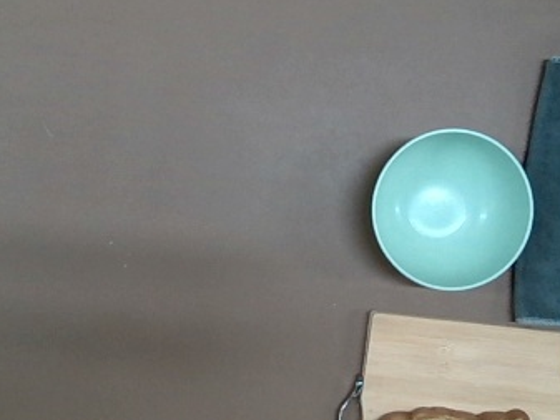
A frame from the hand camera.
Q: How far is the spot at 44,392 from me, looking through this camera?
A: Approximately 57.9 cm.
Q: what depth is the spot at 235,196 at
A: Approximately 57.9 cm.
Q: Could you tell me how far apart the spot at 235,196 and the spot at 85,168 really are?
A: Approximately 13.7 cm.
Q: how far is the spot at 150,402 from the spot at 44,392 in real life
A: Approximately 9.7 cm.
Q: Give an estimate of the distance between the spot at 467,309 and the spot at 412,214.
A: Approximately 10.2 cm.
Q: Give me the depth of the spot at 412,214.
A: Approximately 57.2 cm.
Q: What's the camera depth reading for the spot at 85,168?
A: Approximately 57.4 cm.
